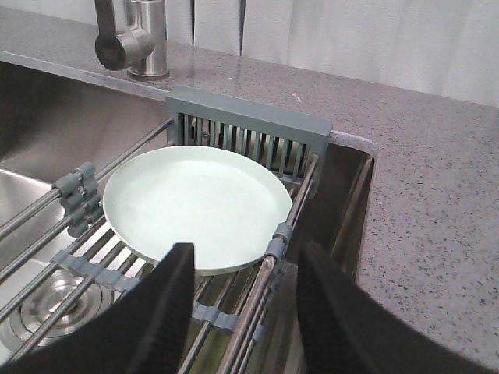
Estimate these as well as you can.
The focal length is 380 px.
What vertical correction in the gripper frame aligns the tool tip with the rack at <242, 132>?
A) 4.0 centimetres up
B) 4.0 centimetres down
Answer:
B
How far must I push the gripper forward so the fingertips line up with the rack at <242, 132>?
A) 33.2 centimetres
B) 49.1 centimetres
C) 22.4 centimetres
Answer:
A
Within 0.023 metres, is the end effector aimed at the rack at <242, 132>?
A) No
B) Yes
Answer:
A
